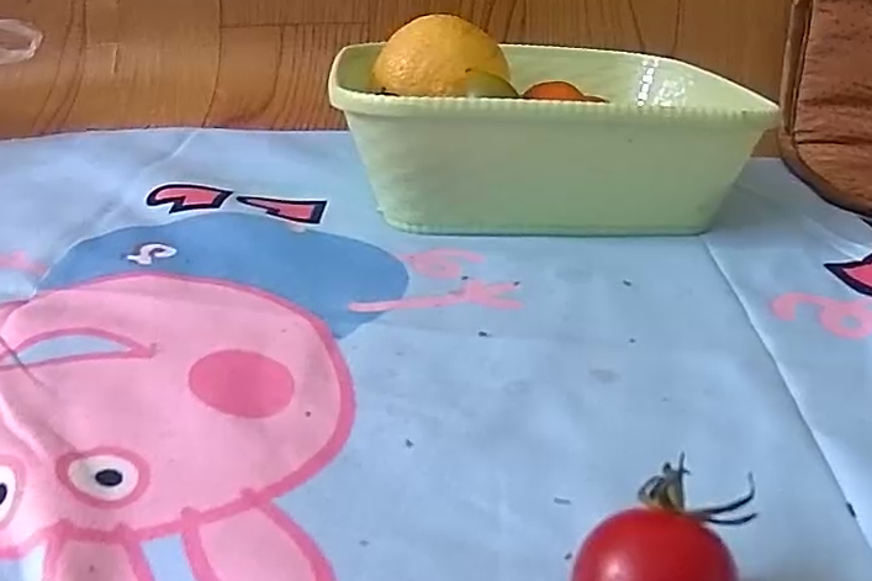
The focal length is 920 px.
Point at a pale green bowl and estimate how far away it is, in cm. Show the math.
Pixel: (648, 160)
Endpoints: (354, 139), (757, 139)
Apparent size = 757 - 354 = 403 px
Actual size: about 14.7 cm
Depth = focal length * actual size / apparent size = 920 * 14.7 / 403 = 33.6 cm
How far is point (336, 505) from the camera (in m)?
0.19
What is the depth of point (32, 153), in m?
0.40
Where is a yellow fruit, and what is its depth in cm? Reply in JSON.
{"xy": [436, 54], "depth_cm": 36.8}
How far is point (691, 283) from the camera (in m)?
0.30
